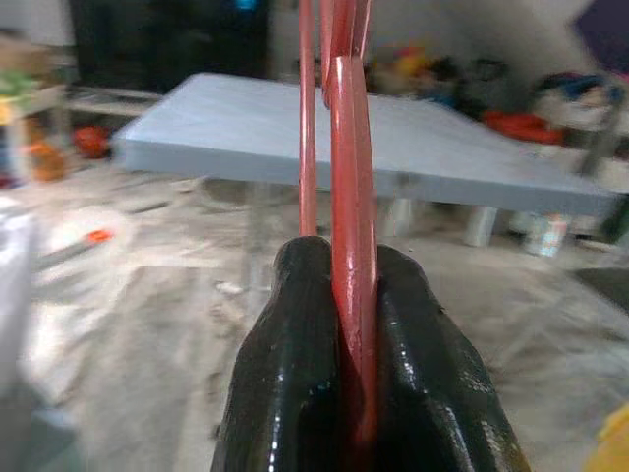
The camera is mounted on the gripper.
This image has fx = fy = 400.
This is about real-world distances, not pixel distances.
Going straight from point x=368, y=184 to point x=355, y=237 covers 0.5in.
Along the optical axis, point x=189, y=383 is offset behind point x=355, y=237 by 36.0in.
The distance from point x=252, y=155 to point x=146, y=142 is 5.3in.
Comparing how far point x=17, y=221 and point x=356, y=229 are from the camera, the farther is point x=17, y=221.
